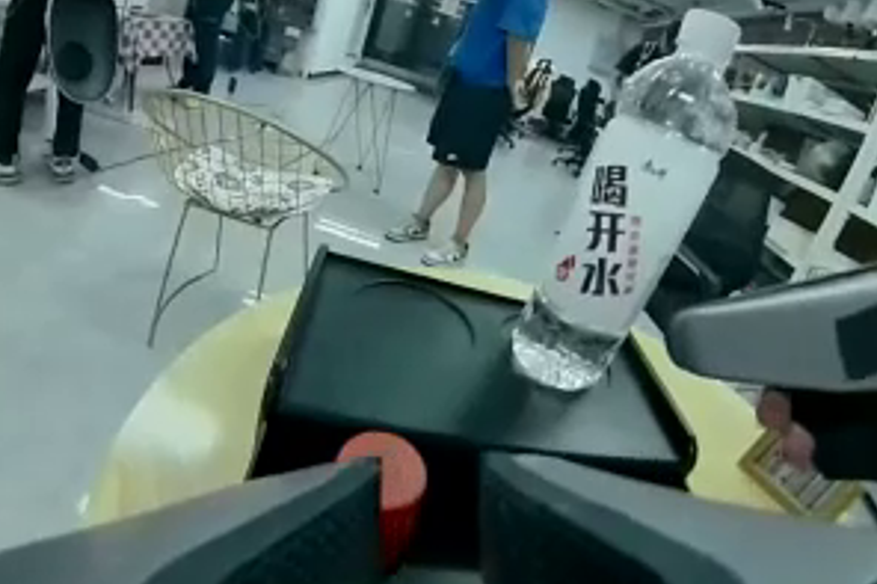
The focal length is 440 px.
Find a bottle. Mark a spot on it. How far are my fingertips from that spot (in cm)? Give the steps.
Where the fingertips would meet: at (460, 445), depth ≈ 11.0 cm
Bottle: at (647, 176), depth ≈ 19.9 cm
Forward = object depth - fingertip depth = 19.9 - 11.0 = 8.9 cm
Right of the fingertips ≈ 9.6 cm
Down from the fingertips ≈ -8.4 cm
Straight-line distance = √(forward² + right² + down²) = √(8.9² + 9.6² + (-8.4)²) = 15.6 cm
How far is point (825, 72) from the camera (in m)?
2.466
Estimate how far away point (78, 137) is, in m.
1.723
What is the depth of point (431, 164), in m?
3.452
